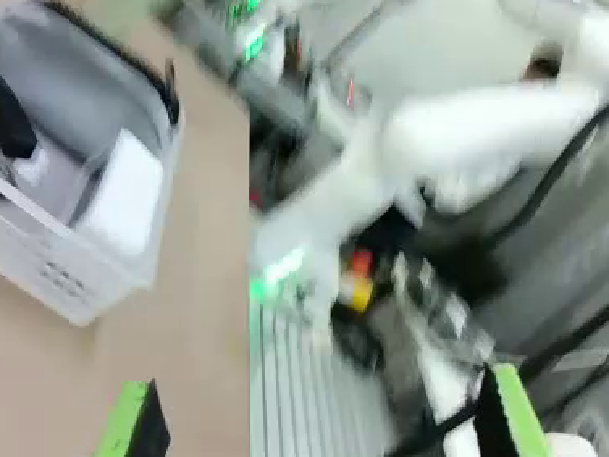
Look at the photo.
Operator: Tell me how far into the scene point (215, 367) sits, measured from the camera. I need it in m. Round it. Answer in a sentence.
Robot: Point (215, 367) sits about 0.55 meters away.
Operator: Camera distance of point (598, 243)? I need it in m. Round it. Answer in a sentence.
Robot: Its depth is about 3.63 meters.
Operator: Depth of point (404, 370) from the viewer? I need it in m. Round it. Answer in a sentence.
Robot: It's about 1.18 meters away.
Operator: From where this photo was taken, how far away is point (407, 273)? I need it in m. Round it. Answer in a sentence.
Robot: Its depth is about 1.42 meters.
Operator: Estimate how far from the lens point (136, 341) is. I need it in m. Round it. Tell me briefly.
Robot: Estimated at 0.49 meters.
